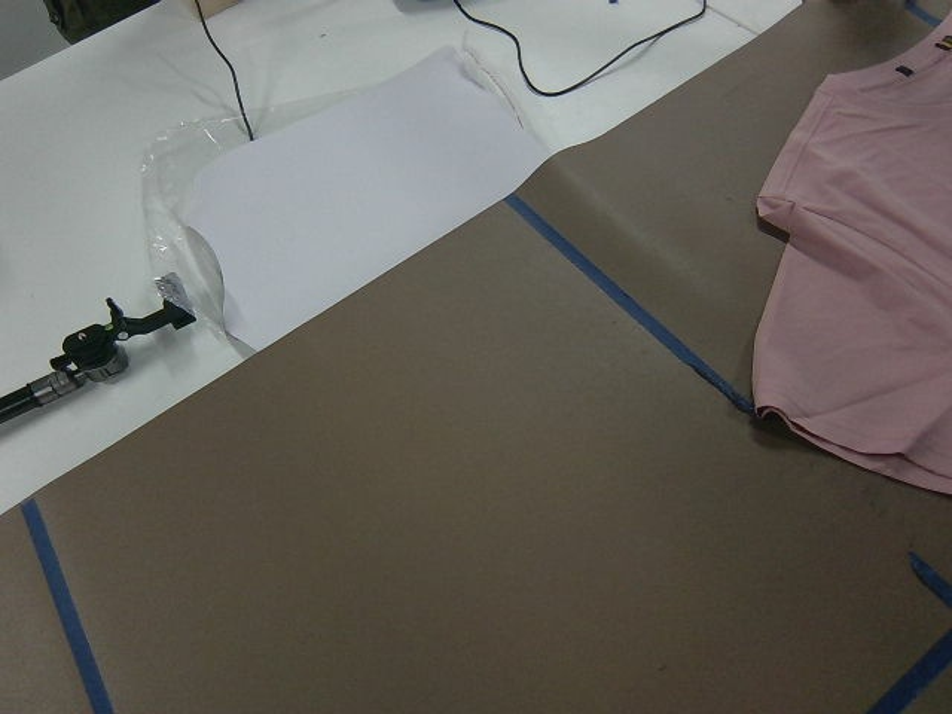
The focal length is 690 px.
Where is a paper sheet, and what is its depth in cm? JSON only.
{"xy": [313, 208], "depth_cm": 69.2}
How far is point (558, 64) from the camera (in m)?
0.780
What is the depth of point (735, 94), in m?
0.573
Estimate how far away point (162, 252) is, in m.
0.686
